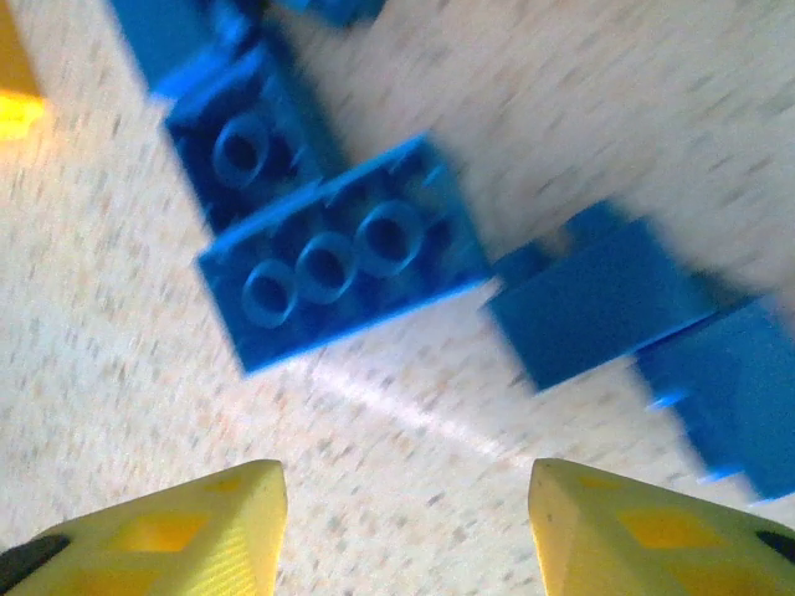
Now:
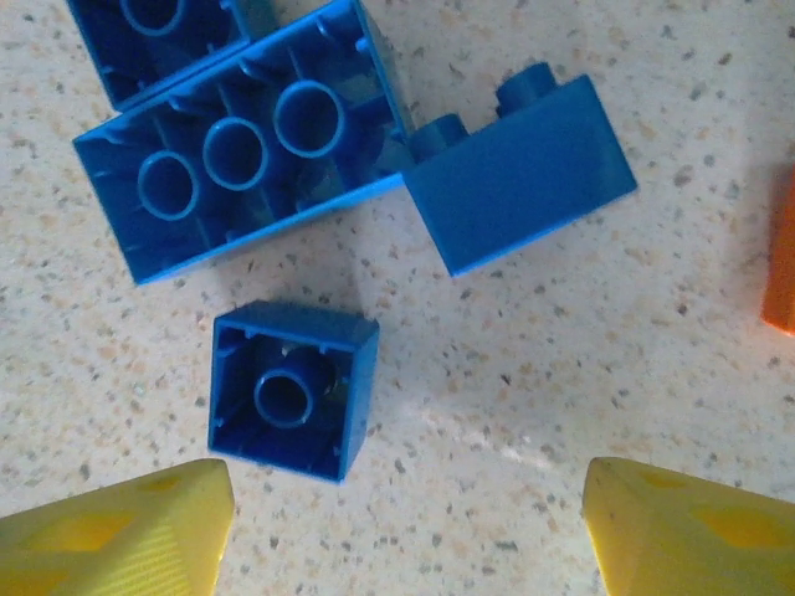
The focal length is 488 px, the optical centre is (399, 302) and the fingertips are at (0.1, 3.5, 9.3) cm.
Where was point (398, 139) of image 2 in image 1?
[467, 253]
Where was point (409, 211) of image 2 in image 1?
[466, 308]
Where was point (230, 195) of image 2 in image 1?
[320, 295]
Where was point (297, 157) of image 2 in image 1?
[379, 267]
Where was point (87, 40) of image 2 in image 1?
[192, 182]
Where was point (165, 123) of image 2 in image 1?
[263, 243]
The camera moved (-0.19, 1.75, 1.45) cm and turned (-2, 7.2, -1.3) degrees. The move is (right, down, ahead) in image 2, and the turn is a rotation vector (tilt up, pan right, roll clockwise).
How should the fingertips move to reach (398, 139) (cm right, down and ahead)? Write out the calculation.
In image 1: (467, 253)
Lens distortion: small
With the camera's turn undone = (467, 253) rotated by (2, -7.2, 1.3) degrees = (407, 237)
Shift in y = 237 − 139 = 98 px
Pixels from centre = 237 − 302 = -65 px
Depth = (focal length × move down − pixels from centre × move ahead) / shift = (488 × 1.75 − (-65) × 1.45) / 98 = (854 − (-94.25)) / 98 = 948.25 / 98 = 9.7 cm
Right of the camera = (x − centre x) × depth / focal length = (398 − 399) × 9.7 / 488 = 0.0 cm
Down from the camera = (y − centre y) × depth / focal length = (139 − 302) × 9.7 / 488 = -3.2 cm
From the fingertips = (right, down, depth) − fingertips = (0.0, -3.2, 9.7) − (0.1, 3.5, 9.3) = (-0.1, -6.7, 0.4) cm
Between the fingers? no
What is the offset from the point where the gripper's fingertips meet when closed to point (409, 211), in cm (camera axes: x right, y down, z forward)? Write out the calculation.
In image 1: (466, 308)
Lens distortion: small
With the camera's turn undone = (466, 308) rotated by (2, -7.2, 1.3) degrees = (404, 292)
Shift in y = 292 − 211 = 81 px
Pixels from centre = 292 − 302 = -10 px
Depth = (focal length × move down − pixels from centre × move ahead) / shift = (488 × 1.75 − (-10) × 1.45) / 81 = (854 − (-14.5)) / 81 = 868.5 / 81 = 10.7 cm
Right of the camera = (x − centre x) × depth / focal length = (409 − 399) × 10.7 / 488 = 0.2 cm
Down from the camera = (y − centre y) × depth / focal length = (211 − 302) × 10.7 / 488 = -2.0 cm
From the fingertips = (right, down, depth) − fingertips = (0.2, -2.0, 10.7) − (0.1, 3.5, 9.3) = (0.1, -5.5, 1.4) cm
Between the fingers? no
